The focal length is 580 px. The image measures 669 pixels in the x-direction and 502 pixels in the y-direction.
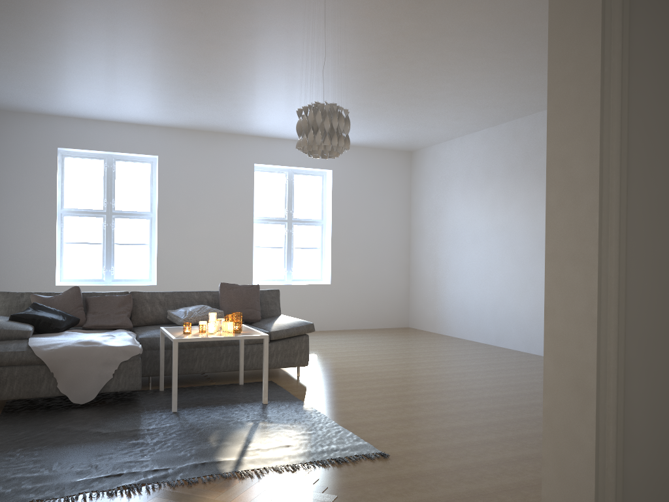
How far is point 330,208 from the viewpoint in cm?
873

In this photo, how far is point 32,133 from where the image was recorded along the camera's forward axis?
7.08m

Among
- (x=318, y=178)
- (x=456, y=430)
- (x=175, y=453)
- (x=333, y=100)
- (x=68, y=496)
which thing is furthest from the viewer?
(x=318, y=178)

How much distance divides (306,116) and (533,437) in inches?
96.3

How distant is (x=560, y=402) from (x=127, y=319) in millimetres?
4507

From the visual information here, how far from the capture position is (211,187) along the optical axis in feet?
26.1

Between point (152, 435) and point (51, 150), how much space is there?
5.06 m

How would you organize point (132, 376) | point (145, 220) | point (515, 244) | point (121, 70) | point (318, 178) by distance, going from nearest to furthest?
point (132, 376) → point (121, 70) → point (515, 244) → point (145, 220) → point (318, 178)

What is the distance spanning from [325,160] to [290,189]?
0.68 m

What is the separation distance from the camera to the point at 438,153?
8.53 m

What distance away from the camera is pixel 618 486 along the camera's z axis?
1.16 m

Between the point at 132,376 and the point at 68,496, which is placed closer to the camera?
the point at 68,496

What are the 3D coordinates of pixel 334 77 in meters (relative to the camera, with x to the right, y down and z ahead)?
(0.00, -1.73, 5.50)

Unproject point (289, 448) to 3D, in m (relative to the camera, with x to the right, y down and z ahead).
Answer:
(-0.25, 1.05, 3.21)

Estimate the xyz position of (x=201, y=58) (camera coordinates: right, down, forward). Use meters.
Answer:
(-1.15, -1.75, 5.03)

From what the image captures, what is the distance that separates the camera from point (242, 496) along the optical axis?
101 inches

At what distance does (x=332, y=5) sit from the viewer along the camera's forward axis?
155 inches

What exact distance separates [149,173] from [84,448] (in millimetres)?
5325

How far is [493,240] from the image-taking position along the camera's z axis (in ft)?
24.2

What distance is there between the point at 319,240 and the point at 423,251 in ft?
5.26

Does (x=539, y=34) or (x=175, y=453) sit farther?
(x=539, y=34)

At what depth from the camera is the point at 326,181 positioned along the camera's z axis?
8863 mm

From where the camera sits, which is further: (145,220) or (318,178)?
(318,178)
